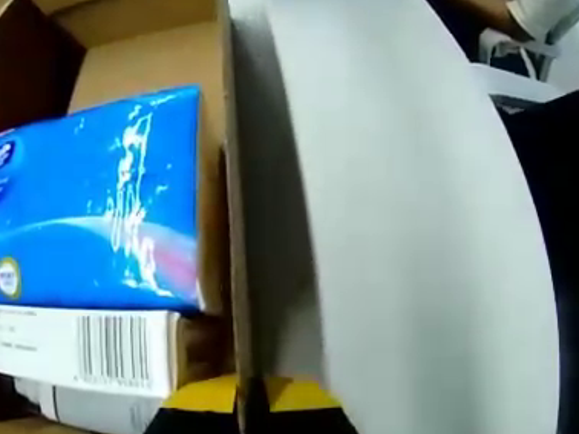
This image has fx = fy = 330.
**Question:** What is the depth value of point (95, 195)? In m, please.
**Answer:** About 0.109 metres.

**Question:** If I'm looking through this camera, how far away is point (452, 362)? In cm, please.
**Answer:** About 15.2 centimetres.

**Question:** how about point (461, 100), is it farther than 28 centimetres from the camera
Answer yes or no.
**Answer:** No.

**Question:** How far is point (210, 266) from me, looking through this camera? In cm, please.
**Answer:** About 11.5 centimetres.

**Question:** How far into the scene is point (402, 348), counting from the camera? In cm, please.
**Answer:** About 15.4 centimetres.

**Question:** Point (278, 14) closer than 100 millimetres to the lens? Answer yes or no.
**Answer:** No.

